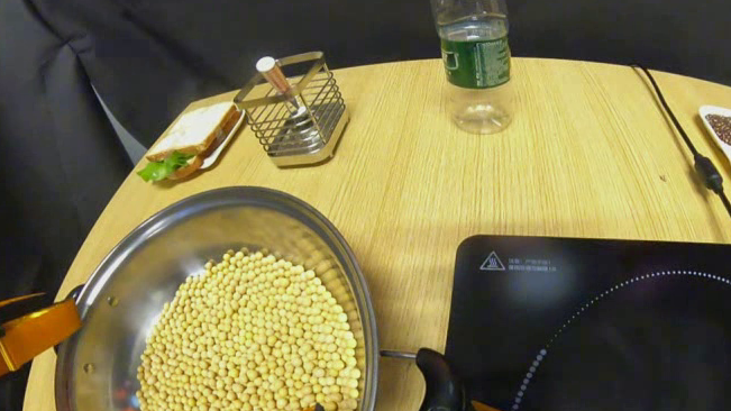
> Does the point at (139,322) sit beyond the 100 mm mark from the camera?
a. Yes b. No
a
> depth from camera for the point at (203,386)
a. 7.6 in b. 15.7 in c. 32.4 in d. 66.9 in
a
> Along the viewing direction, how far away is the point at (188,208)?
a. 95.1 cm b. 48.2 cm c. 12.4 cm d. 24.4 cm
d
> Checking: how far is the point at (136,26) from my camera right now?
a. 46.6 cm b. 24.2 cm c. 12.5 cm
a
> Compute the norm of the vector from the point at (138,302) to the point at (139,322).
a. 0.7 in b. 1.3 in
a
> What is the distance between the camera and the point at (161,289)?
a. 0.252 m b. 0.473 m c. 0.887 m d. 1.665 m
a
